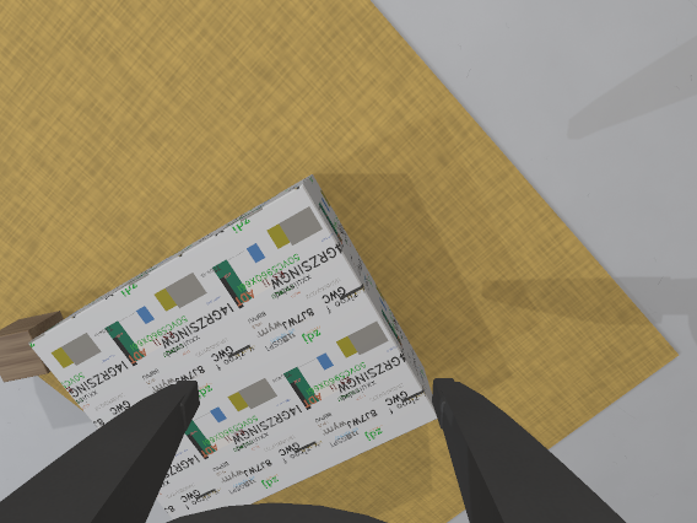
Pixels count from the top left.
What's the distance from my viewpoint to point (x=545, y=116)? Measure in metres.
About 0.252 m.
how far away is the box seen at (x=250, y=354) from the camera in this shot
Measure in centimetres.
Around 23.3 cm.
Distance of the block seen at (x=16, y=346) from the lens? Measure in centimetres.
Roughly 26.1 cm from the viewpoint.
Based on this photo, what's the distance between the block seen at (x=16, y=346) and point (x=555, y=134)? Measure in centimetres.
My estimate is 34.7 cm.
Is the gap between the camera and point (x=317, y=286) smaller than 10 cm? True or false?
false
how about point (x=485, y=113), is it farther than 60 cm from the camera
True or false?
false
